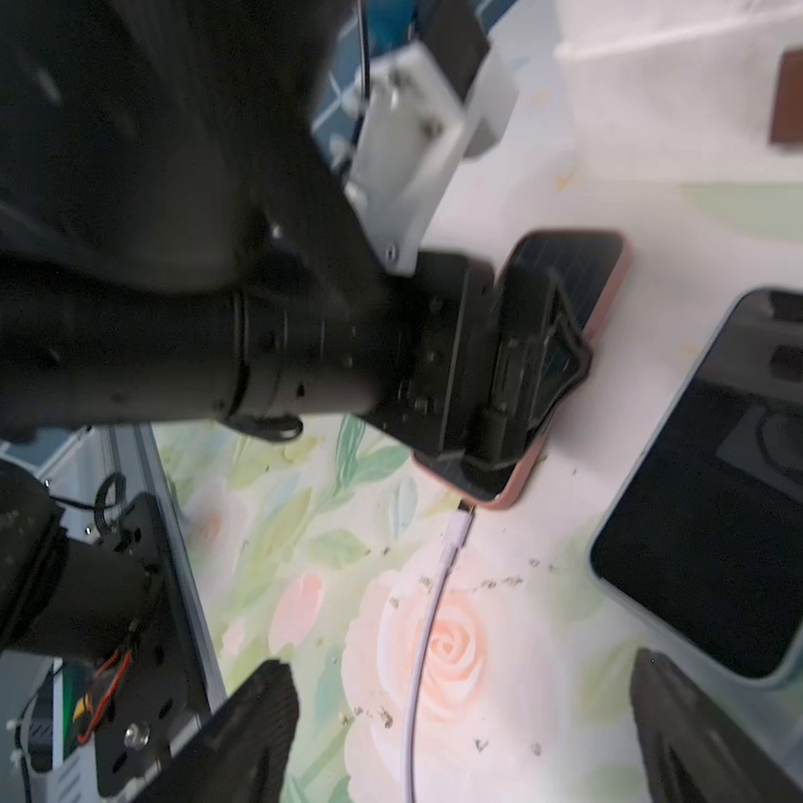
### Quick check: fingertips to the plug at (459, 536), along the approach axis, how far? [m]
Approx. 0.117 m.

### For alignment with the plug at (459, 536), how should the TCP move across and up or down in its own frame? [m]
Right 0.003 m, down 0.065 m.

